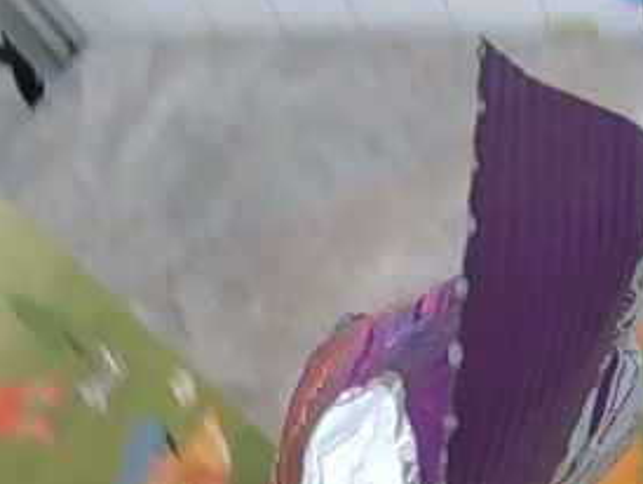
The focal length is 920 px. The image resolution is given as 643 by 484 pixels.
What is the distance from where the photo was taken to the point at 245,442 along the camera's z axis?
40.7cm

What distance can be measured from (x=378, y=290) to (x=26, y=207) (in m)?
0.341

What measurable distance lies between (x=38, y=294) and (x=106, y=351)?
0.036 meters

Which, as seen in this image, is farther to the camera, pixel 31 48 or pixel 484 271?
pixel 31 48

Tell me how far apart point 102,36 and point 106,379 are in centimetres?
55.7

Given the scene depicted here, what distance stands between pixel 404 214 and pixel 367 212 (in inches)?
1.02

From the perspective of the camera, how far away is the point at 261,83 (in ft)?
2.204

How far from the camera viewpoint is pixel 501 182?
0.223 feet

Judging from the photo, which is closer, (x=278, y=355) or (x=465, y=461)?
(x=465, y=461)

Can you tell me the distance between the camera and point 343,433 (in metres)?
0.083

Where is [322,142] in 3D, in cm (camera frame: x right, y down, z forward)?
(0.2, -6.2, 59.6)

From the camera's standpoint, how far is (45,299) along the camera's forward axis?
12.92 inches

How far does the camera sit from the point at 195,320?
543mm

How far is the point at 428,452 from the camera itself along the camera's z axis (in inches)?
2.77

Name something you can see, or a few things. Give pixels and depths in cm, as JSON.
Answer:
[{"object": "purple packet", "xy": [526, 327], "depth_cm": 6.9}]

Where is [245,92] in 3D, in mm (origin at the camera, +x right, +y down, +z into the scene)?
(-53, -104, 675)

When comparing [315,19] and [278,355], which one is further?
[315,19]

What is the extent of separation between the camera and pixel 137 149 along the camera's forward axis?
69.4 centimetres
